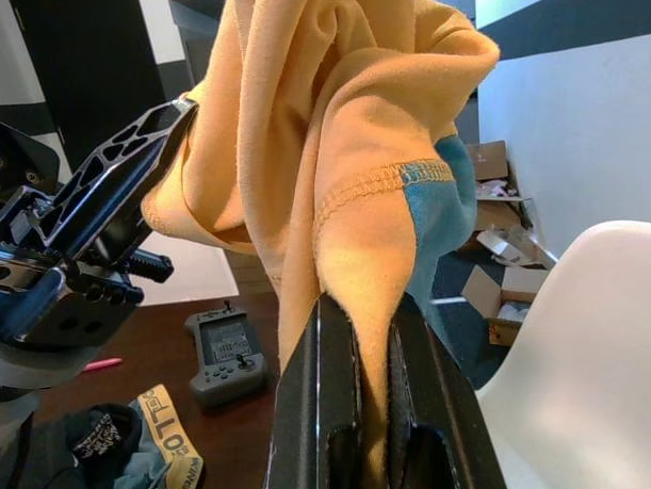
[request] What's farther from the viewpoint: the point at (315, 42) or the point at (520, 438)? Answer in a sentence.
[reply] The point at (520, 438) is more distant.
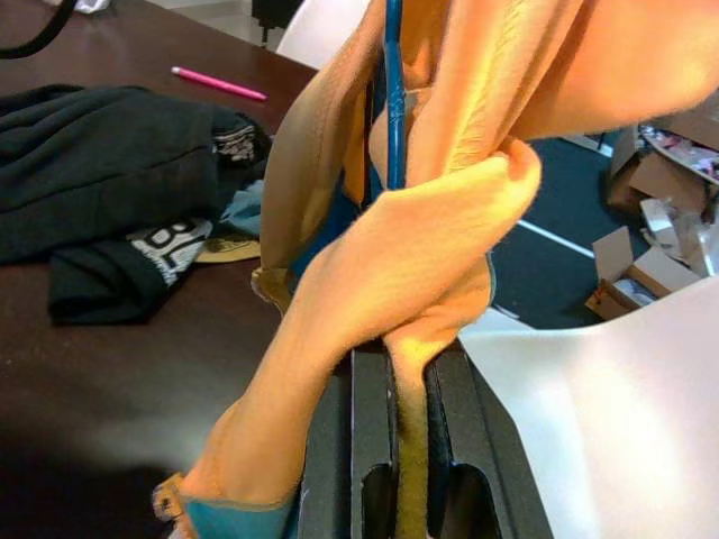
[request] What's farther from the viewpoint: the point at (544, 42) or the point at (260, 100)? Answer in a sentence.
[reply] The point at (260, 100) is more distant.
